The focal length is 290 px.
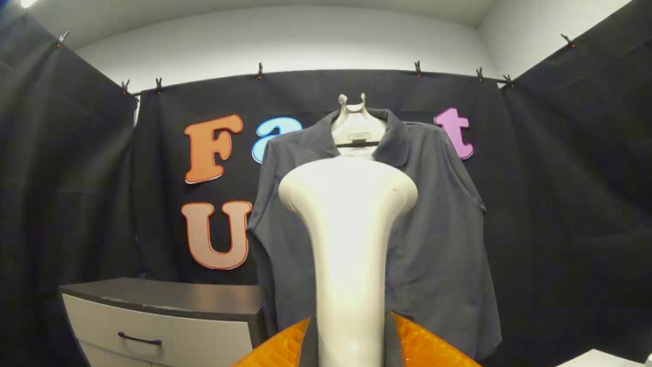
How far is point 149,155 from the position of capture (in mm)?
1197

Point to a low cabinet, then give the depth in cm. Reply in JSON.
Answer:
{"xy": [167, 337], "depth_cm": 42.8}

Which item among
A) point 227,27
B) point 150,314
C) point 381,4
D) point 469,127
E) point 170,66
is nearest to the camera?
point 150,314

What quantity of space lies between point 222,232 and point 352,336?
3.753ft

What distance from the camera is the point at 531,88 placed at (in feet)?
4.032

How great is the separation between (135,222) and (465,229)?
131.5 centimetres

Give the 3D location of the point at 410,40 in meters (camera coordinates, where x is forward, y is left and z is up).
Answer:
(2.060, -0.671, 1.392)

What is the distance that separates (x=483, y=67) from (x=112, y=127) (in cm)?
272.5

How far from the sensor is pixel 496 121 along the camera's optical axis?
1.310m

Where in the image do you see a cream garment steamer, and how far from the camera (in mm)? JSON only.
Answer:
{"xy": [349, 258], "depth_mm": 130}

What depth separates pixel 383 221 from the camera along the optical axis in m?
0.147

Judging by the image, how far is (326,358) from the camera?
100 mm

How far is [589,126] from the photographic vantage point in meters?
0.855

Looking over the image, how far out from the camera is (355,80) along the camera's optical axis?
1.391 meters

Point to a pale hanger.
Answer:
(358, 123)

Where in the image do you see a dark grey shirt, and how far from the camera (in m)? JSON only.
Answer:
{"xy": [434, 241], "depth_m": 0.501}

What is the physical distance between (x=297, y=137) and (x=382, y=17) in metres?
2.265

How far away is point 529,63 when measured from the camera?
1.627 m

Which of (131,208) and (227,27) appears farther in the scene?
(227,27)

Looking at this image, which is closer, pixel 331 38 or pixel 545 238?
pixel 545 238

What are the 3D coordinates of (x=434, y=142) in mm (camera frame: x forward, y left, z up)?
(589, -235, 106)
